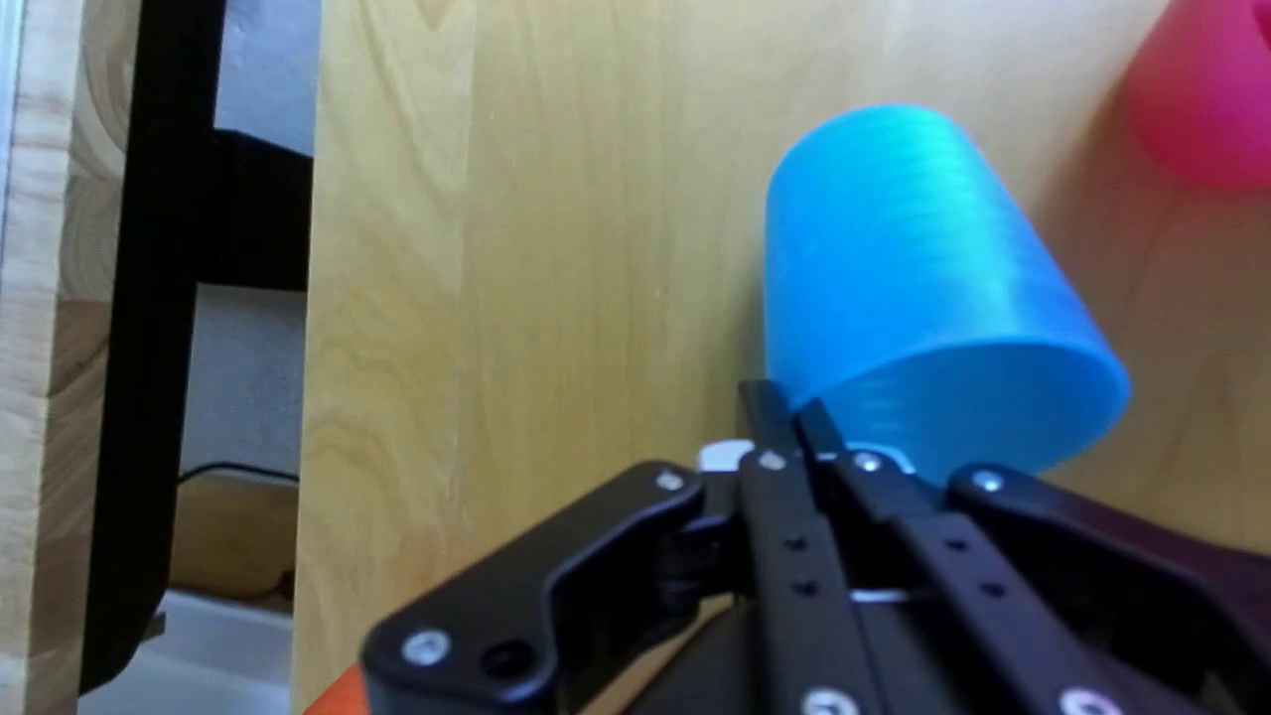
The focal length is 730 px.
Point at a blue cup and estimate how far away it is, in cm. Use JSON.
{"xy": [895, 228], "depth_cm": 15.3}
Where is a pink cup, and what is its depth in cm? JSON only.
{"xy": [1206, 108], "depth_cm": 17.3}
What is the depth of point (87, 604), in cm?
39.8
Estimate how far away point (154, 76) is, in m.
0.385
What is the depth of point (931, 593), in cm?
9.1
